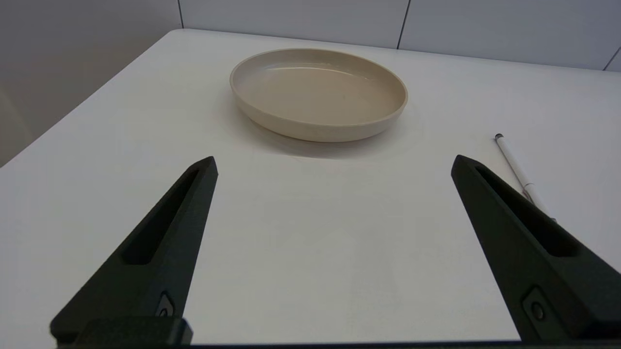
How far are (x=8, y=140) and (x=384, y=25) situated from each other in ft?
3.17

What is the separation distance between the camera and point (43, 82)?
671 mm

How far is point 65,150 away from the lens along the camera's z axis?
29.4 cm

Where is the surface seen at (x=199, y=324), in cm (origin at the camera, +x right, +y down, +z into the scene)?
(-6.9, 8.7, 18.5)

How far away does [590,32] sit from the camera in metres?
0.57

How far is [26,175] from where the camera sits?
26.4 cm

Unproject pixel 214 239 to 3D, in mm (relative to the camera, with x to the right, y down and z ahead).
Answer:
(-75, 45, 233)

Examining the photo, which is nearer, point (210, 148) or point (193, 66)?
point (210, 148)

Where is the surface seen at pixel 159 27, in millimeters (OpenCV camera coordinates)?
(-293, -285, 585)

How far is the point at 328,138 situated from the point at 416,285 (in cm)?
16.0

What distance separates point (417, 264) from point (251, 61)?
324 mm

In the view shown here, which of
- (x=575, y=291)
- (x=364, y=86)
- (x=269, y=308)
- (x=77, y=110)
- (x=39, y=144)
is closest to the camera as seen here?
(x=575, y=291)

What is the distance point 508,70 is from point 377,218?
486 mm

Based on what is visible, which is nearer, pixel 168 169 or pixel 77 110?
pixel 168 169

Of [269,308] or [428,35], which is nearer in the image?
[269,308]

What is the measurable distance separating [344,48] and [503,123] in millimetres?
308

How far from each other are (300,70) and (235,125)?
15.3cm

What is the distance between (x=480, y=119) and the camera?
0.41m

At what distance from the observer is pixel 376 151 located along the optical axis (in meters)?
0.34

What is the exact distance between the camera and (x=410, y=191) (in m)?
0.29

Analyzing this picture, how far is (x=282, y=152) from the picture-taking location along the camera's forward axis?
31.9cm

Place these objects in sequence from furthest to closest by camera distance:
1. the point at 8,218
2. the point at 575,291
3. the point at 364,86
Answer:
the point at 364,86
the point at 8,218
the point at 575,291

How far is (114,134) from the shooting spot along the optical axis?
0.32m
